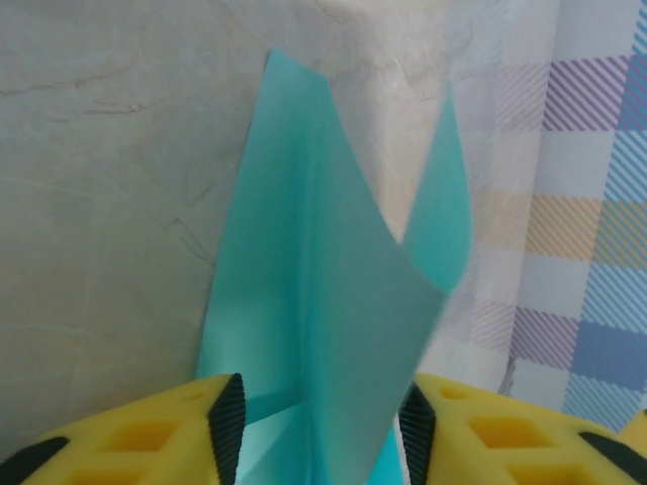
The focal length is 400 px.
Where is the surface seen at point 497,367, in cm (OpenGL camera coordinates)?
(22.5, -15.4, -49.3)

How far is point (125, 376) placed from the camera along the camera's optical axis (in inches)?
3.23

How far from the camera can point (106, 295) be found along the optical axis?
0.249 ft

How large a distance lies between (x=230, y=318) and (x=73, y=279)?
41 millimetres

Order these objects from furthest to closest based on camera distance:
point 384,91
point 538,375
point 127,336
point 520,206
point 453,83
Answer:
point 538,375 → point 520,206 → point 453,83 → point 384,91 → point 127,336

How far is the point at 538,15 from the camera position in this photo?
358 mm

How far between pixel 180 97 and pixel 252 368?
0.072 m

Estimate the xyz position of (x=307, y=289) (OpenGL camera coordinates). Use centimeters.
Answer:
(-0.3, -1.4, -12.0)

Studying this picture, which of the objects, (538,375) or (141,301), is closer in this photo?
(141,301)

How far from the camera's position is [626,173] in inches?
19.82

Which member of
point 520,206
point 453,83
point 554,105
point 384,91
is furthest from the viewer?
point 554,105

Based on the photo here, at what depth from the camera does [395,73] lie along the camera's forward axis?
0.156 meters

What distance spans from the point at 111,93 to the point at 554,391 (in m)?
0.727

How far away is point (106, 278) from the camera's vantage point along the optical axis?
0.247ft

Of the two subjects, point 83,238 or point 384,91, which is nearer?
point 83,238

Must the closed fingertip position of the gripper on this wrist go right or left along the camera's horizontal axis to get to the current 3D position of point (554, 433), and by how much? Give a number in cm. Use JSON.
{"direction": "right", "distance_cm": 3.7}

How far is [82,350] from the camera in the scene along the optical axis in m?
0.074

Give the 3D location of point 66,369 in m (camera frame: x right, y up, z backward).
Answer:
(-0.046, -0.023, -0.072)

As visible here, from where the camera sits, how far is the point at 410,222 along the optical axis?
19.2 centimetres

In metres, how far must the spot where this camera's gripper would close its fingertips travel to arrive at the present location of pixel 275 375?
0.029

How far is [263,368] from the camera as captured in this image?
11.4 cm

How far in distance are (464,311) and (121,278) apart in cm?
27.9

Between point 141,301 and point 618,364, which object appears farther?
point 618,364

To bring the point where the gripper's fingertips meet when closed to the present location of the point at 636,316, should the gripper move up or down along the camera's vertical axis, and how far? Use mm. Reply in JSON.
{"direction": "down", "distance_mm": 64}

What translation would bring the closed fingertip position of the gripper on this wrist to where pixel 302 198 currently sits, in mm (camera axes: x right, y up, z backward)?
(-5, 48, -23)

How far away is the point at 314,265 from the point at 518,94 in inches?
12.52

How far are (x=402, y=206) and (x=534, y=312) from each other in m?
0.531
